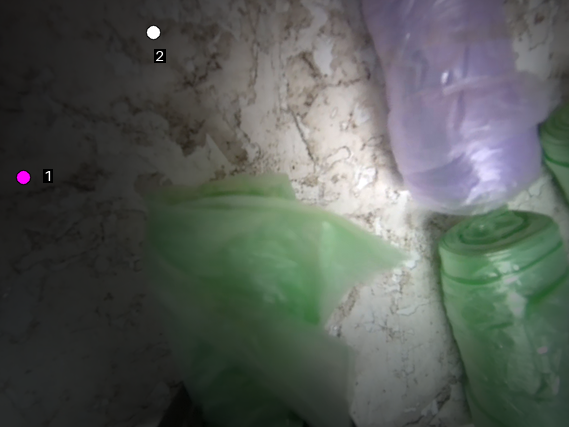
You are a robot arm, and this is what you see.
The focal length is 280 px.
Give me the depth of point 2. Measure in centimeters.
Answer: 7.7 centimeters
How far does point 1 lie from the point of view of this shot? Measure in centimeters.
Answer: 7.0 centimeters
